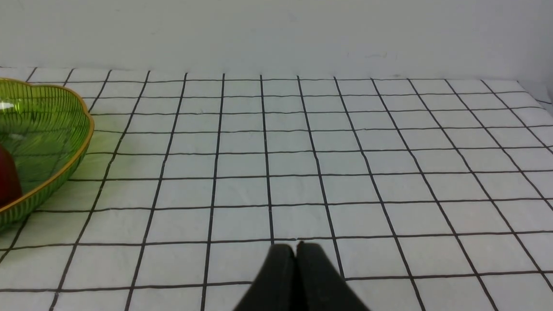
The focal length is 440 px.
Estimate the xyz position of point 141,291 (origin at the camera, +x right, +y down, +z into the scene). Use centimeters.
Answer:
(-8.7, 8.8, 28.3)

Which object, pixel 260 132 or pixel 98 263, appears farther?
pixel 260 132

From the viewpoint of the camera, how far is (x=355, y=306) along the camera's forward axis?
0.265 ft

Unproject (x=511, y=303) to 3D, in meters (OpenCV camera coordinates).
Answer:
(0.154, 0.097, 0.284)

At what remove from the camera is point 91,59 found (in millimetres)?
555

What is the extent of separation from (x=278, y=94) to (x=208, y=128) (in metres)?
0.111

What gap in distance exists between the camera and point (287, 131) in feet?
1.488

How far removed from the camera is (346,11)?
0.525m

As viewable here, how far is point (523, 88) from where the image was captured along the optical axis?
555mm

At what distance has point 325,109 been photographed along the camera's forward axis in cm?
49.7

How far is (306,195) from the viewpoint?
36.8 cm

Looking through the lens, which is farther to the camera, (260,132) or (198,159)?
(260,132)

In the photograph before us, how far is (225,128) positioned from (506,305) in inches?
11.59

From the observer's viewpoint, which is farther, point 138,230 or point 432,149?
point 432,149

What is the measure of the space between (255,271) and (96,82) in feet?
1.153

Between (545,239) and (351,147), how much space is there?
180mm

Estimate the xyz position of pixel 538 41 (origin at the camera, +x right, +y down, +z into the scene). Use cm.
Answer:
(32.7, -14.2, 54.6)

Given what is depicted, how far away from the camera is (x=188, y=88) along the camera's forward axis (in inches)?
20.82

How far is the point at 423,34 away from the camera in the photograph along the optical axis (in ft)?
1.778

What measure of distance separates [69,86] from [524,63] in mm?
565

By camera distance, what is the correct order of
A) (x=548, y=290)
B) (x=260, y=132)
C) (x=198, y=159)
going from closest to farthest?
(x=548, y=290) → (x=198, y=159) → (x=260, y=132)

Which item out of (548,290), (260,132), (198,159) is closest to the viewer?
(548,290)

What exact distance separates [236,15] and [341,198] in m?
0.278
